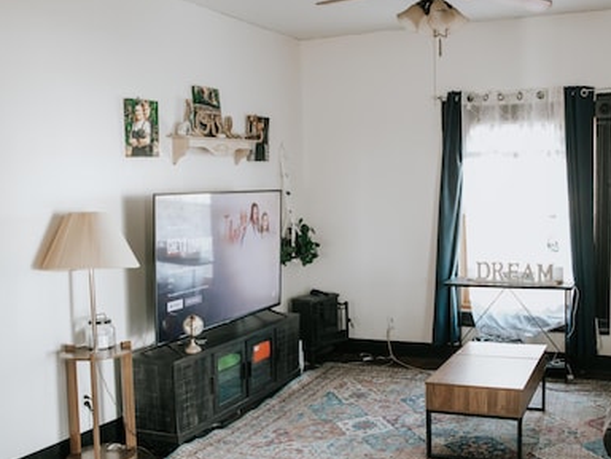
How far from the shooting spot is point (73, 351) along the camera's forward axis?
401 cm

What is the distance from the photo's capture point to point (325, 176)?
6.48 meters

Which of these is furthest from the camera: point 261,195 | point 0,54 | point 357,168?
point 357,168

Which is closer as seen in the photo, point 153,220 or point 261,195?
point 153,220

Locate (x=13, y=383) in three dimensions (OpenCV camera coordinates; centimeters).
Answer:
(-146, 77, 380)

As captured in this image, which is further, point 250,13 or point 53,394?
point 250,13

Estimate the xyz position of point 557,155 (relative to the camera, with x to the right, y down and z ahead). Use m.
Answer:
(1.94, -0.57, 5.53)

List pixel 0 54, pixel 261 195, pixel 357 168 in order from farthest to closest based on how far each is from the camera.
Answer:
pixel 357 168 > pixel 261 195 > pixel 0 54

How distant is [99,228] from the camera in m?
3.86

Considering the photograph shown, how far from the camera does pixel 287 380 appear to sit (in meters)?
5.38

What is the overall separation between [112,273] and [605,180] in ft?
11.8

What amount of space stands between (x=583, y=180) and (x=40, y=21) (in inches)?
150

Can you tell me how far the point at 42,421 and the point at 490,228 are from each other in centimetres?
356

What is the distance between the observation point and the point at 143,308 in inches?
183

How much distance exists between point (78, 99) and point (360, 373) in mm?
2932

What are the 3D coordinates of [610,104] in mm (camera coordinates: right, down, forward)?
(2291, -942, 5369)

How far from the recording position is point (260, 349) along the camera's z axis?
16.5 feet

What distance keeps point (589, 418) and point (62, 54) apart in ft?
12.3

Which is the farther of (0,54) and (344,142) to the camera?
(344,142)

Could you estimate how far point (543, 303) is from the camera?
5.65m

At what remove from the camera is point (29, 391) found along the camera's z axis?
12.7 ft

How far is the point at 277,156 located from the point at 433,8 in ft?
8.83

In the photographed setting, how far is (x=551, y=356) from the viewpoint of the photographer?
221 inches
